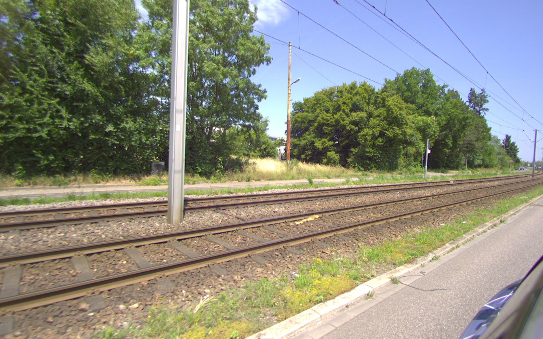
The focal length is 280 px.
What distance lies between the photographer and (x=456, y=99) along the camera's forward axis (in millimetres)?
49941

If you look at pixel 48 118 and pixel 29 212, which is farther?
pixel 48 118

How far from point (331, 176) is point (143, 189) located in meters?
18.4

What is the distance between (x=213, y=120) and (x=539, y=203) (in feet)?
54.0

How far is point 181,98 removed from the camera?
6229 millimetres

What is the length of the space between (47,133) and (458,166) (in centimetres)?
6382

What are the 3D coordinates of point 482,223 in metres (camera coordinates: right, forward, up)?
(5.50, 7.18, -1.42)

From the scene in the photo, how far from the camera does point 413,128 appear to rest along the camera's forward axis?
39.0 meters

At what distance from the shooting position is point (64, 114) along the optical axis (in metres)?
12.3

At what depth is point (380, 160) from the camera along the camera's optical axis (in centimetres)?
3447

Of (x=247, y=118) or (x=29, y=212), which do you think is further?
(x=247, y=118)

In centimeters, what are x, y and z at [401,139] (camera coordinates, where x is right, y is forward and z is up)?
(1941, 4069, 368)

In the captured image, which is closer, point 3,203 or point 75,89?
point 3,203

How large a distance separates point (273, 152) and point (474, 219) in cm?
6135

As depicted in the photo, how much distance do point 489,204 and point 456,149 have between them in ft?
171

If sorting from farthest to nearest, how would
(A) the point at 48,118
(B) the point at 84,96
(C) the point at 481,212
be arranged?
(B) the point at 84,96 > (A) the point at 48,118 > (C) the point at 481,212

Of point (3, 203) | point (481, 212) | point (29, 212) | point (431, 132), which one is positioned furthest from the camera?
point (431, 132)

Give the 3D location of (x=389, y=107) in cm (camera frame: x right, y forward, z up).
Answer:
(1451, 3364, 676)

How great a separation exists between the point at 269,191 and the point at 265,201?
3.30 metres

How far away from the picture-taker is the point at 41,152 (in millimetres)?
12936

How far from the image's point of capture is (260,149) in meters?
69.4

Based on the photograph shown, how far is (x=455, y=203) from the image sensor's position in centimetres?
1045

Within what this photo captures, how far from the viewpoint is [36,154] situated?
12362 millimetres
